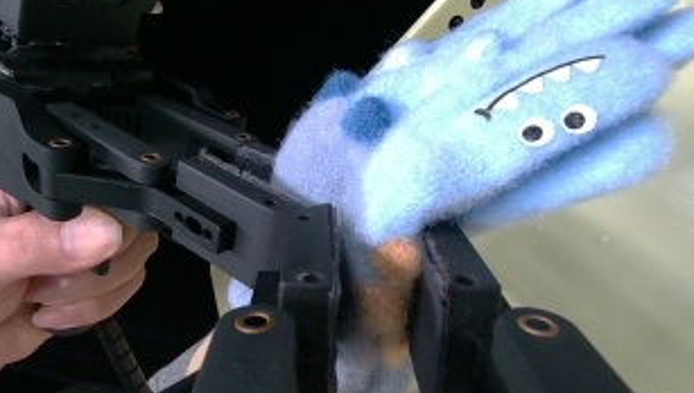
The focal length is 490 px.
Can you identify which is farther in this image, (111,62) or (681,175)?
(681,175)

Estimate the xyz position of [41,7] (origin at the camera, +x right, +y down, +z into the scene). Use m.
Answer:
(-0.099, -0.061, 0.154)

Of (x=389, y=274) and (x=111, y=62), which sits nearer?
(x=389, y=274)

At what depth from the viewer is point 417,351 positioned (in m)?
0.09

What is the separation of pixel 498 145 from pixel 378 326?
0.04 metres

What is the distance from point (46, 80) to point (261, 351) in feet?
0.45

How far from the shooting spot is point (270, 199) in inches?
4.28

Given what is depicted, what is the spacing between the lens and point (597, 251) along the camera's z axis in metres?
0.22

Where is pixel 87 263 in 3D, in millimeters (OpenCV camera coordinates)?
(-79, 20, 143)

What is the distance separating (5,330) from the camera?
0.18 metres

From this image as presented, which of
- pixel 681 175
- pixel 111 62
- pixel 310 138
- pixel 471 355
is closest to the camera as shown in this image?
pixel 471 355

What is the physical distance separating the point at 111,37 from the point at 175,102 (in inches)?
1.41

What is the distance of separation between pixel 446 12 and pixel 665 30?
6.36 inches

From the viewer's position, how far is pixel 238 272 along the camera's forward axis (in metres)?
0.11

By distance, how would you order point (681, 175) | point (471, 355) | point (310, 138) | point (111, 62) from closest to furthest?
point (471, 355) → point (310, 138) → point (111, 62) → point (681, 175)

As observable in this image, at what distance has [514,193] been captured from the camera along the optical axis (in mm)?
93

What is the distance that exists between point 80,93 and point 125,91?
1.7 cm

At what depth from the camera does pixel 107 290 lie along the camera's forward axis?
0.601 ft

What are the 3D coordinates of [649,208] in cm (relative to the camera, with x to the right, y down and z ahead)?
(12.9, 0.5, 21.6)

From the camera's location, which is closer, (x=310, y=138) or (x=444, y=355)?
(x=444, y=355)

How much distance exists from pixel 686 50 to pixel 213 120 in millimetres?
134

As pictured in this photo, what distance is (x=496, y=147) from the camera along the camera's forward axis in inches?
3.61

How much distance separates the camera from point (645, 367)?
0.620 feet
